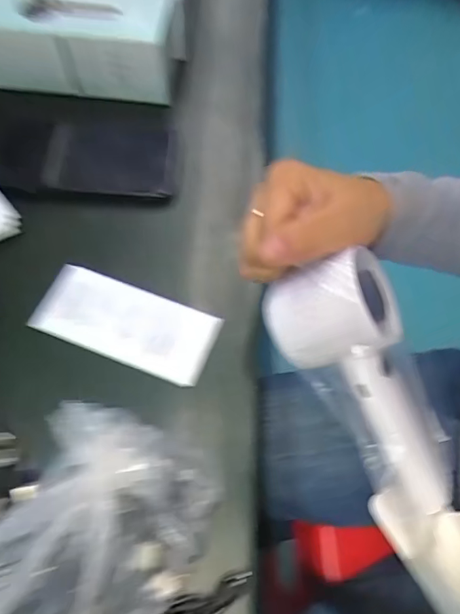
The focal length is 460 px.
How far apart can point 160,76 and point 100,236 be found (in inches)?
6.10

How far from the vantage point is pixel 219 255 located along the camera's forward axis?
378mm

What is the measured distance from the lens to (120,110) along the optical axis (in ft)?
1.404

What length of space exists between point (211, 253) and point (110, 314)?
0.095 meters

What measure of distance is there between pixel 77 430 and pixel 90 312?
119mm

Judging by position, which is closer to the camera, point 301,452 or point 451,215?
point 451,215

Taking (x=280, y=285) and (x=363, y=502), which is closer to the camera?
(x=280, y=285)

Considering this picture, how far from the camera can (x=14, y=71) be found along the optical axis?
1.389ft

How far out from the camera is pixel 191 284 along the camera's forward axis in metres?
0.386

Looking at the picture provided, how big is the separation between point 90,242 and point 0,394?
0.428 ft

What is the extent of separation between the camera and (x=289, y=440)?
1.451 ft

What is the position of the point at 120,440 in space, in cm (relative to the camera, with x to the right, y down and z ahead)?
(-5.8, 7.0, 24.4)

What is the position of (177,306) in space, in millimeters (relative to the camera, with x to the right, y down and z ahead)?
(-39, 0, 346)

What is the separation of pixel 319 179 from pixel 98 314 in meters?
0.183

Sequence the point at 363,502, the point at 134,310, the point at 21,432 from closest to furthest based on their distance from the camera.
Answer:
1. the point at 21,432
2. the point at 134,310
3. the point at 363,502

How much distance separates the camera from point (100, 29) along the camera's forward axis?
422mm

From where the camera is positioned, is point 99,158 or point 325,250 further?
point 99,158

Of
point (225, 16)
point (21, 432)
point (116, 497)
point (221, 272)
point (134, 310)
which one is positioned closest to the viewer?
point (116, 497)

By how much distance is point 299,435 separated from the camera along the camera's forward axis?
0.442 meters

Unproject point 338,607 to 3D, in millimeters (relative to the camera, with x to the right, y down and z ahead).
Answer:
(109, 301, 450)

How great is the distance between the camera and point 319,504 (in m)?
0.446

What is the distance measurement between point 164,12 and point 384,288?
404mm

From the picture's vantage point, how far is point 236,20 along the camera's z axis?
71.2 cm
